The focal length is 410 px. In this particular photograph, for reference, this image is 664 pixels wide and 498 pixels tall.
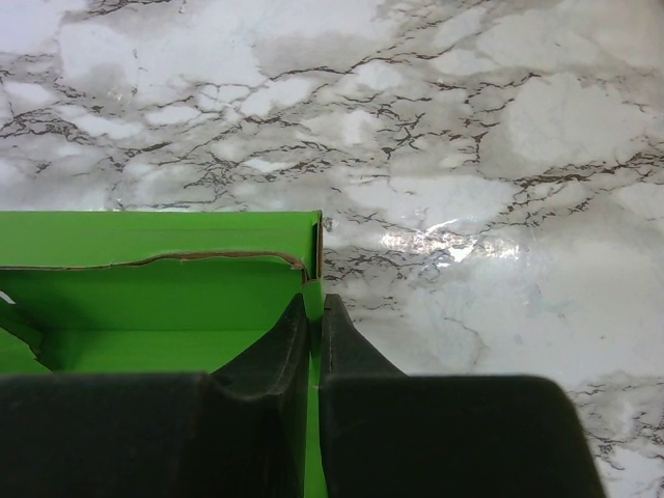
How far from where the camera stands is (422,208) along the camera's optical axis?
18.3 cm

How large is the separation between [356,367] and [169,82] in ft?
0.540

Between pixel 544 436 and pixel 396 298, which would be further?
pixel 396 298

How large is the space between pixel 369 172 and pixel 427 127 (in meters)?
0.034

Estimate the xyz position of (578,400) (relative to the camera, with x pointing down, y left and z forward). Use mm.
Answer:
(67, -109, 180)

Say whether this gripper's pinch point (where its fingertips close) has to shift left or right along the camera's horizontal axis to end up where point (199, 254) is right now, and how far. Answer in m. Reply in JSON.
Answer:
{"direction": "left", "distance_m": 0.030}

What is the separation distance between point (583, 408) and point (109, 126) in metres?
0.249

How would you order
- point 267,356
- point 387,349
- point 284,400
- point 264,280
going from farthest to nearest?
point 387,349 → point 264,280 → point 267,356 → point 284,400

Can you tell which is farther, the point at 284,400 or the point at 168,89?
the point at 168,89

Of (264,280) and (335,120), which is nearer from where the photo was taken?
(264,280)

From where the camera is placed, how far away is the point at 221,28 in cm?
18.6

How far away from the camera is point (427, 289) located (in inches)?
7.15

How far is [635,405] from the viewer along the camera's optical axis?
0.180 m

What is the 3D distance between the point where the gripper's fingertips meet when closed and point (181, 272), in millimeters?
53

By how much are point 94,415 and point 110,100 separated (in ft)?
0.631

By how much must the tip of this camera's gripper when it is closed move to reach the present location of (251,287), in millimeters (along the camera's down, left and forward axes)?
(-6, 26, 7)

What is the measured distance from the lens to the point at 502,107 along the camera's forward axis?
185mm

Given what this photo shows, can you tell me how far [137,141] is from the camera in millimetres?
184

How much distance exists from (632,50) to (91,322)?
270 millimetres

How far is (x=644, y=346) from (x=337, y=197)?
6.03 inches

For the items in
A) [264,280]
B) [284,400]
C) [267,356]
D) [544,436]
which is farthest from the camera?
[264,280]

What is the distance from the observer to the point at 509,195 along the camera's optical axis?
0.602ft

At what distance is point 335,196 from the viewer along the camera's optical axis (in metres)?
0.183

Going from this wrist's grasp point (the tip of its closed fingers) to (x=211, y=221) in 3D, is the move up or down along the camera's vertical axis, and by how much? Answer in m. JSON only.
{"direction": "up", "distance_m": 0.028}

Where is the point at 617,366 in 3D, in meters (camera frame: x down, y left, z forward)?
(0.052, -0.127, 0.180)

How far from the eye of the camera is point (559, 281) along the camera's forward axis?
0.597 ft

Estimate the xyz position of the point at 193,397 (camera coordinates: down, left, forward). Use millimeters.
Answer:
(12, 12, 34)
